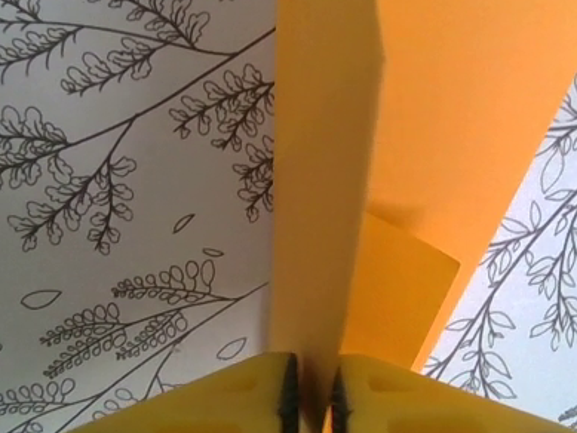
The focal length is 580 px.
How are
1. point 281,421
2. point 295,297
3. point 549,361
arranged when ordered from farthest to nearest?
point 549,361 > point 295,297 > point 281,421

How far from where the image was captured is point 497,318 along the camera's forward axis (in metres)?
0.12

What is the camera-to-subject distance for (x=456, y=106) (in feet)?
0.36

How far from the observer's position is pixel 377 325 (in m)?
0.11

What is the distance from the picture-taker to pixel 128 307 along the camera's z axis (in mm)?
112

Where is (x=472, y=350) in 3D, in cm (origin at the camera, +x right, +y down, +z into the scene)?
(4.0, 2.9, 12.5)

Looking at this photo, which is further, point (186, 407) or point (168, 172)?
point (168, 172)

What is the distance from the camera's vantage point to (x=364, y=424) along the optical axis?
69 mm

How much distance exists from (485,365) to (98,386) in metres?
0.08

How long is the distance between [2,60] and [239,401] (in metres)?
0.07

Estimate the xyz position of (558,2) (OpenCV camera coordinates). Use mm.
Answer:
(53, -42, 108)

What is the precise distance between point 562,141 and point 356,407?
0.08 meters

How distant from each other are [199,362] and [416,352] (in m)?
0.04

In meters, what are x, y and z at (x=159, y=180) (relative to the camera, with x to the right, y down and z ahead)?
(-0.024, -0.007, 0.107)

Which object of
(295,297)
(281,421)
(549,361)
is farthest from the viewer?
(549,361)

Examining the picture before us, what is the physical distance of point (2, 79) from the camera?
98mm

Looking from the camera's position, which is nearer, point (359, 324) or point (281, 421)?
point (281, 421)

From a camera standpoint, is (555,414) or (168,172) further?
(555,414)

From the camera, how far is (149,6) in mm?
99

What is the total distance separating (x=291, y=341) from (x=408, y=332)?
25 millimetres

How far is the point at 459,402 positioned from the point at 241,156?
0.06m

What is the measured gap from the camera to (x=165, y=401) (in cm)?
7.6

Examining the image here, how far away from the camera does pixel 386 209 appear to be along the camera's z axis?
0.366 feet
